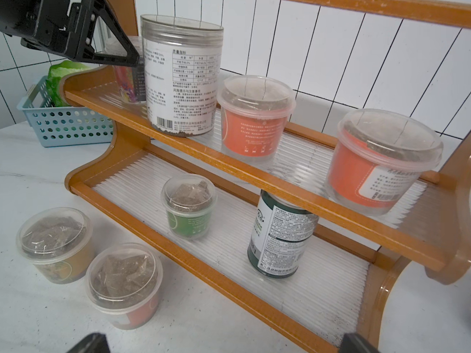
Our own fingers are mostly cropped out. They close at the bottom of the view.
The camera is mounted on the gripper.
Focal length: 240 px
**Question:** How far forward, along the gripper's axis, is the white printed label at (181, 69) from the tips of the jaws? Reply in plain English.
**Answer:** Close to 0.210 metres.

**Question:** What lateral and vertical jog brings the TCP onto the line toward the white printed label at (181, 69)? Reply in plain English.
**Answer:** Shift it 0.046 metres to the left and 0.096 metres up.

